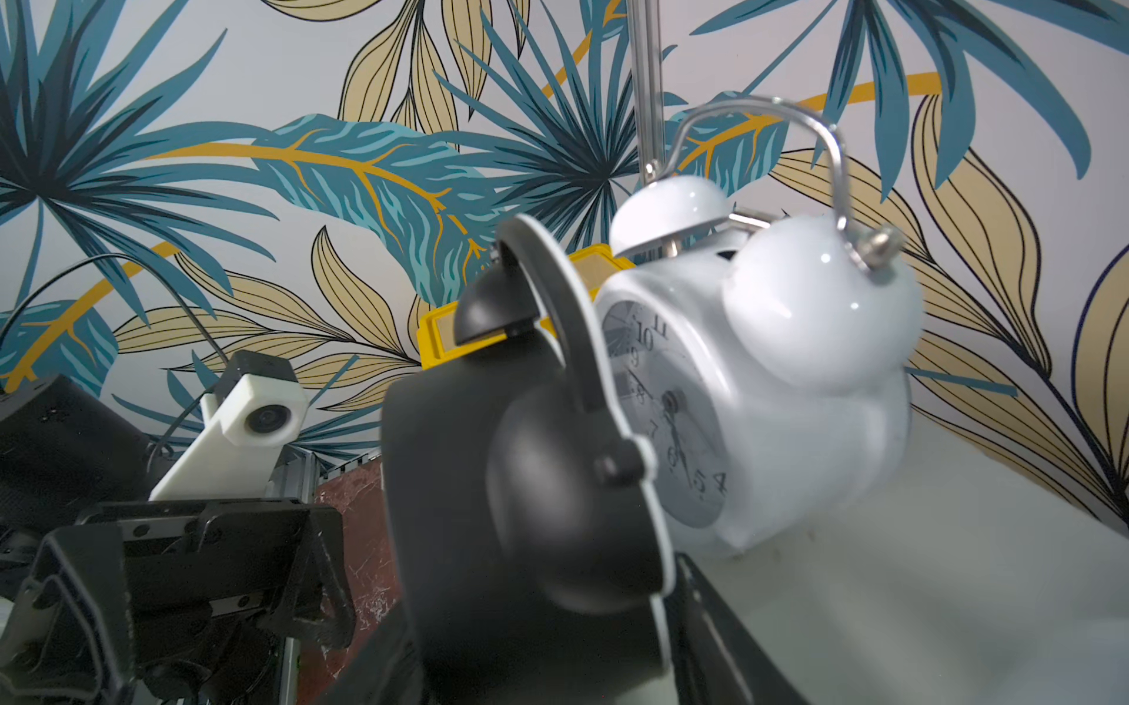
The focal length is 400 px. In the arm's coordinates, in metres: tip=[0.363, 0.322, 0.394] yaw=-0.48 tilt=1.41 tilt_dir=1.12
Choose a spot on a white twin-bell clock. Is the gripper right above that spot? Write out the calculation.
White twin-bell clock: pixel (762, 398)
Spot straight below the gripper: (580, 650)
Offset right in the image ≈ 0.048 m
Offset up in the image ≈ 0.012 m
Image right, in the arm's axes = (cos(yaw), sin(yaw)) = (cos(-0.48), sin(-0.48)) = (0.887, -0.462)
Image up, in the arm's axes = (-sin(yaw), cos(yaw)) = (0.462, 0.887)
Move = offset right × image right + offset up × image up = 0.048 × (0.887, -0.462) + 0.012 × (0.462, 0.887) = (0.048, -0.012) m
Goal = tip + move = (0.363, 0.322) + (0.048, -0.012) = (0.411, 0.310) m
Distance to move = √(0.048² + (-0.012)²) = 0.049 m
Lined up (within 0.02 m)? 0.049 ≥ 0.02, so no
